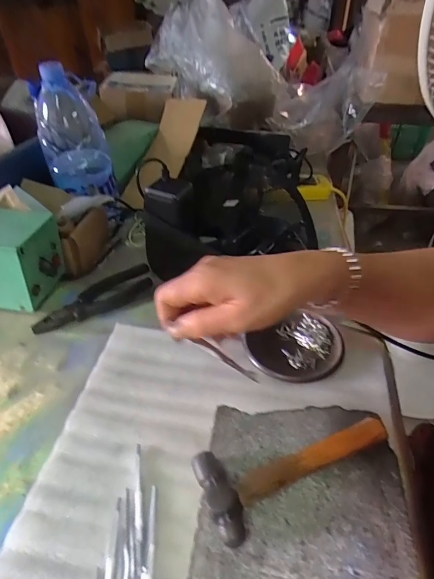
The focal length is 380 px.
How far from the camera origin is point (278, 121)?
836mm

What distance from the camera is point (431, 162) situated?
1.420 metres

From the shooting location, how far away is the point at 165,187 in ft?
1.706

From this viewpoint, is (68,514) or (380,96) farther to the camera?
(380,96)

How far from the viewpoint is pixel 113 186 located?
0.667 m

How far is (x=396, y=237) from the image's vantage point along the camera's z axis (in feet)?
4.985

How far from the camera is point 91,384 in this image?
16.49 inches

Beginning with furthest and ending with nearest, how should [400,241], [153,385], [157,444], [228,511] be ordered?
[400,241]
[153,385]
[157,444]
[228,511]

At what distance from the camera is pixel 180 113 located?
0.778 m

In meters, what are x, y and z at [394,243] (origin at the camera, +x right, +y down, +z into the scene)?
(0.722, -0.187, 1.547)

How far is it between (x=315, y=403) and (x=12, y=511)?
0.980 feet

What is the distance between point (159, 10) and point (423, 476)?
1.192 m

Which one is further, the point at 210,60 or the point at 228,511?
the point at 210,60

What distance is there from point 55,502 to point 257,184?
555mm

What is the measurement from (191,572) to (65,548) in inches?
4.77

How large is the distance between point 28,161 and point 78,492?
0.538 metres

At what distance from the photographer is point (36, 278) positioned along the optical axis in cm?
49.9

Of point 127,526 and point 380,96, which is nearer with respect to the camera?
point 127,526

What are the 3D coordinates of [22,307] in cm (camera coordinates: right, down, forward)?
(-25.8, 2.4, 50.6)

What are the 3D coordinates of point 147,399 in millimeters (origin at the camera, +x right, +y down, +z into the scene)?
(-75, 117, 408)

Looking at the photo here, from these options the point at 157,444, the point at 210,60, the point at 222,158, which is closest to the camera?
the point at 157,444

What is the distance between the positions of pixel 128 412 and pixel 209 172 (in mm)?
444

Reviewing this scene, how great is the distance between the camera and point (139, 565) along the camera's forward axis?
11.65 inches
